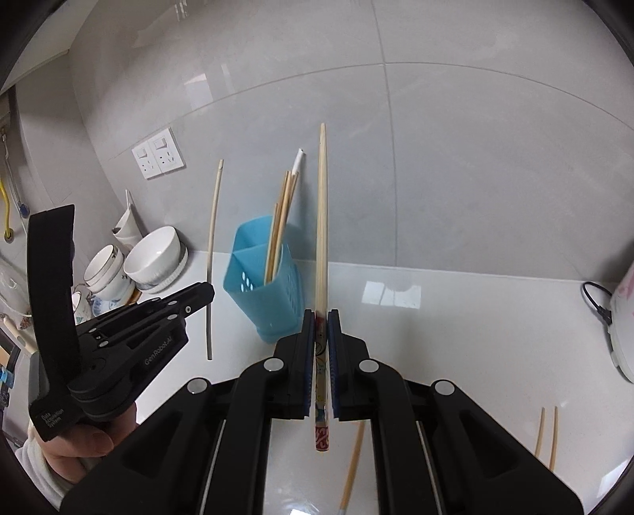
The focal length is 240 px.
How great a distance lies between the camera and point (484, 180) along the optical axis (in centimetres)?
26.6

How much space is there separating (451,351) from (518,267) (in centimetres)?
20.7

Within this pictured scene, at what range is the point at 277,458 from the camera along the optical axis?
0.765 feet

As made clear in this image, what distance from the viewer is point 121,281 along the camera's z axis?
481mm

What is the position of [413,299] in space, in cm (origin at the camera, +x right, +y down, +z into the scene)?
(14.9, 6.7, 37.8)

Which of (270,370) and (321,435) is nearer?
(270,370)

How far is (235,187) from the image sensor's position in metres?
0.41

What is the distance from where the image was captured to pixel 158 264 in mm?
471

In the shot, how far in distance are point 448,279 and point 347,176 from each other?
24.6cm

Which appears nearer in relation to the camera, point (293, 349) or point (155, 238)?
point (293, 349)

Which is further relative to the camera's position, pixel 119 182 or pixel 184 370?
pixel 119 182

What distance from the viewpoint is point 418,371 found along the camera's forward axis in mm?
291

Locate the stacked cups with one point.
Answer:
(105, 277)

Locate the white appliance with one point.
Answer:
[622,329]

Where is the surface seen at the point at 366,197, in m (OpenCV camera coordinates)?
(0.065, -0.089, 0.350)

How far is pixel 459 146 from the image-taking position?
9.78 inches

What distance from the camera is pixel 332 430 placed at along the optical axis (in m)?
0.26

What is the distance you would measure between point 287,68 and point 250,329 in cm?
40.2

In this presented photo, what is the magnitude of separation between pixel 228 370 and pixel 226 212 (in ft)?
0.98
